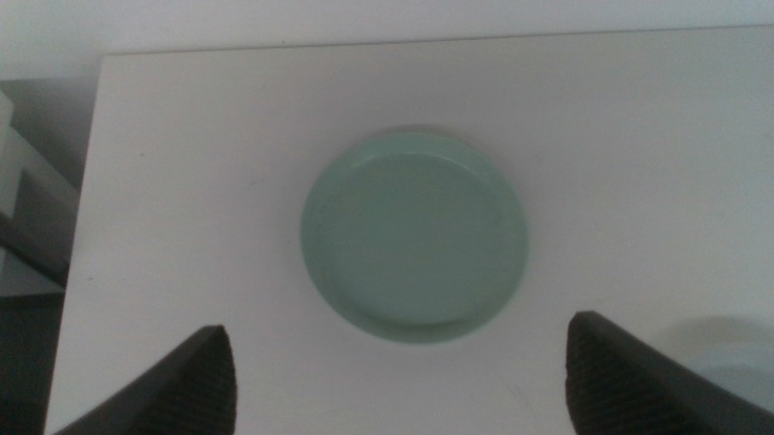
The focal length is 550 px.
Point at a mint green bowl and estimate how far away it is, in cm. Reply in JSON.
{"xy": [414, 235], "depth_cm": 45.7}
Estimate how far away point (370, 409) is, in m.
0.398
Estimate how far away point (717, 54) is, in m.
0.555
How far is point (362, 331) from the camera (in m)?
0.423
